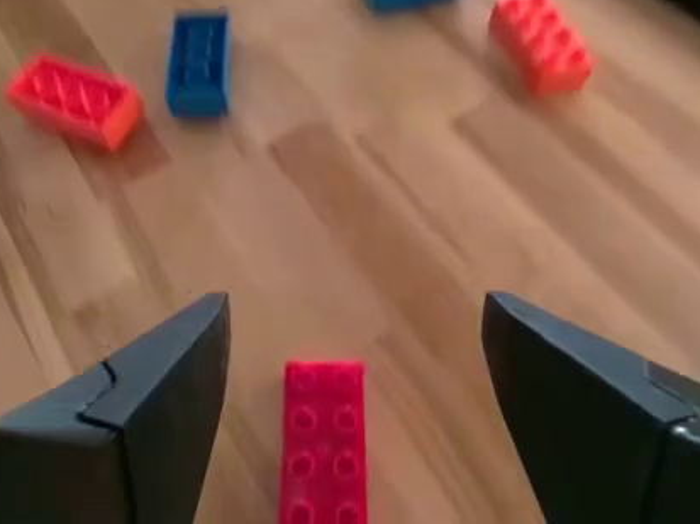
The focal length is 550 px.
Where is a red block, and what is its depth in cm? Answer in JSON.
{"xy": [326, 433], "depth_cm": 20.2}
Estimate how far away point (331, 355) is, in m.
0.24
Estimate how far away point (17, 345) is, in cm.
24.4
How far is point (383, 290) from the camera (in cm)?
25.6
